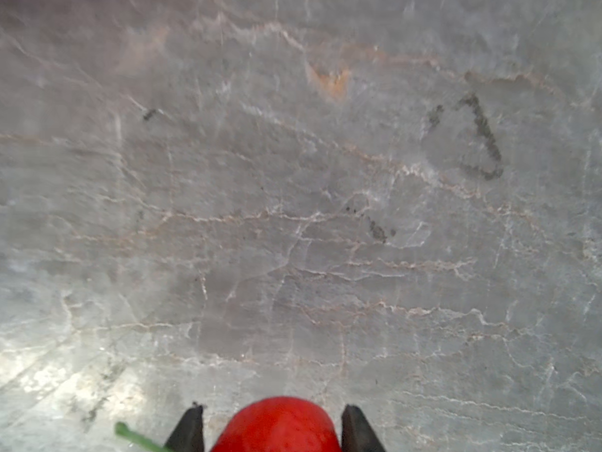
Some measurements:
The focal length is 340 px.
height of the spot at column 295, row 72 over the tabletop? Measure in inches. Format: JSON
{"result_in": 0.0}
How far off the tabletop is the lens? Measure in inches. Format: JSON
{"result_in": 5.5}
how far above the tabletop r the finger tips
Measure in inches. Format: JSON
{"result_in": 2.1}
